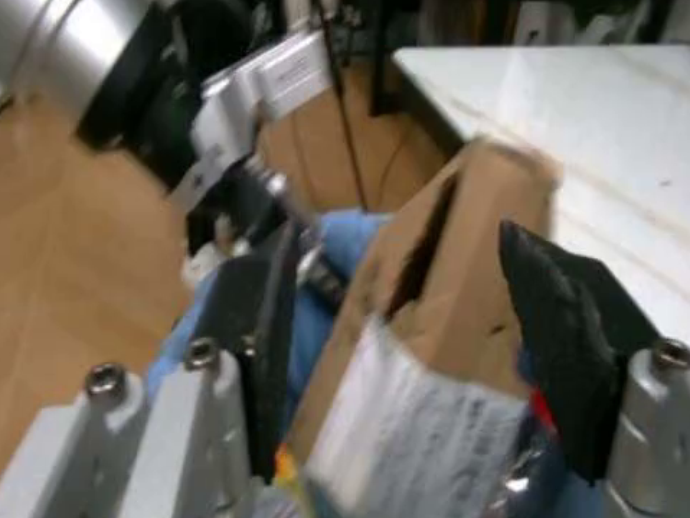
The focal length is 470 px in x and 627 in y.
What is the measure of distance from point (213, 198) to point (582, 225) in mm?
343

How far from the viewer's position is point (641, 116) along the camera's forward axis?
0.625m

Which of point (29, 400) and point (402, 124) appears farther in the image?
point (402, 124)

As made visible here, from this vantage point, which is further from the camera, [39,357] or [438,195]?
[39,357]

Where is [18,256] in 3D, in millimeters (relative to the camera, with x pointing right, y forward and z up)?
(-1113, 1600, 8)

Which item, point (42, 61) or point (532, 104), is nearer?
point (42, 61)

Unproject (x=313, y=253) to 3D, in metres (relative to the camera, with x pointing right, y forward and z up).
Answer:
(-0.021, 0.308, 0.003)

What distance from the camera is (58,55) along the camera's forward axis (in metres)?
0.212

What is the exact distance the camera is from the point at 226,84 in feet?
0.808

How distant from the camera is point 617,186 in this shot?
0.488 meters

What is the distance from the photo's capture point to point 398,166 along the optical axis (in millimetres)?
2230

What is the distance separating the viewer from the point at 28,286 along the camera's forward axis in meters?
1.511

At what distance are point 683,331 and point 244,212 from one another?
329mm

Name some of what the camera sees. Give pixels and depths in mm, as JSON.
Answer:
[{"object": "torn cardboard box", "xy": [450, 248], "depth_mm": 199}]

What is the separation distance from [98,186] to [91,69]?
1.929 m

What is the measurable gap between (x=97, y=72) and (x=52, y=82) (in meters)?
0.022

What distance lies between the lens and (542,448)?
0.250 m

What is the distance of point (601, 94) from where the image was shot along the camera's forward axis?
2.205ft
